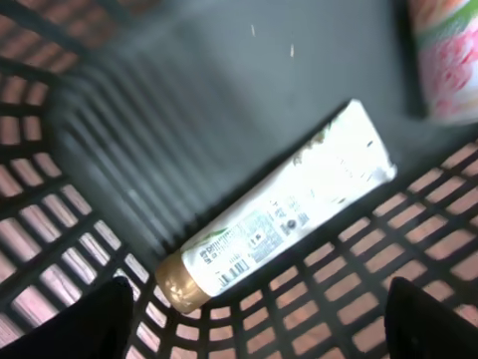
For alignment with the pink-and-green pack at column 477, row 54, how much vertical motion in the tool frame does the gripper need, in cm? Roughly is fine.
up by 5 cm

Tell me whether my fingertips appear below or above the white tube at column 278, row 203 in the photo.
below

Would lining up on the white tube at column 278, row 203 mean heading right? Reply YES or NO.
YES

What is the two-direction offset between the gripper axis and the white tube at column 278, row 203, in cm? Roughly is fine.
right by 2 cm and down by 5 cm

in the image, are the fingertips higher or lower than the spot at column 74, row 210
lower

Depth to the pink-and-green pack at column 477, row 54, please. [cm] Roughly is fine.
20 cm

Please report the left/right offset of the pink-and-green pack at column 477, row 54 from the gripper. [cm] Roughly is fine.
right by 14 cm

